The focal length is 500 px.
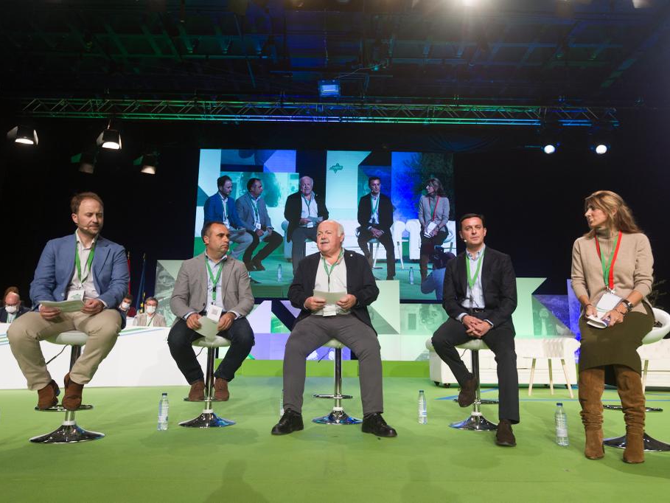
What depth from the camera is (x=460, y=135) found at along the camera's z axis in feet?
33.2

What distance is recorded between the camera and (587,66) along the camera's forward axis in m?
8.96

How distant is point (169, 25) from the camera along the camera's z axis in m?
7.53

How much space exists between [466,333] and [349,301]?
0.81 m

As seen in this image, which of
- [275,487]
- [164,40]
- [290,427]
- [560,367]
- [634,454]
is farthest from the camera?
[164,40]

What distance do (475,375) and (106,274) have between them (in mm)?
2430

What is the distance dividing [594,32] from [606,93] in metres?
1.70

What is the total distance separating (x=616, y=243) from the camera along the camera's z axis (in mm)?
2719

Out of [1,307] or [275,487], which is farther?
[1,307]

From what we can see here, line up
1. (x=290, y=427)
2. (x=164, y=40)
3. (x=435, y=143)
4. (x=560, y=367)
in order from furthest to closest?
1. (x=435, y=143)
2. (x=164, y=40)
3. (x=560, y=367)
4. (x=290, y=427)

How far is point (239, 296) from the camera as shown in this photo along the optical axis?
401cm

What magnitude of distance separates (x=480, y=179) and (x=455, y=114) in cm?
152

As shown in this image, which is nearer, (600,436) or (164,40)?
(600,436)

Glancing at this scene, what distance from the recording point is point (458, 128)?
10148mm

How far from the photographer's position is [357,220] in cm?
958

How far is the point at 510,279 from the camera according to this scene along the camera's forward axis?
3379mm

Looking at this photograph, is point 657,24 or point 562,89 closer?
point 657,24

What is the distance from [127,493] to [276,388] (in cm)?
423

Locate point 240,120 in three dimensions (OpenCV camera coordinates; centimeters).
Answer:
(-181, -251, 963)

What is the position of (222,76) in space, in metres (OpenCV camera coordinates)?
(-2.09, -3.27, 9.37)

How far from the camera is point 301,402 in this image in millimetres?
3029

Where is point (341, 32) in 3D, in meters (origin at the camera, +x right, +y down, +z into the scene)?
(0.11, -3.48, 7.96)

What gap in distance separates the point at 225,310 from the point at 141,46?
677 cm
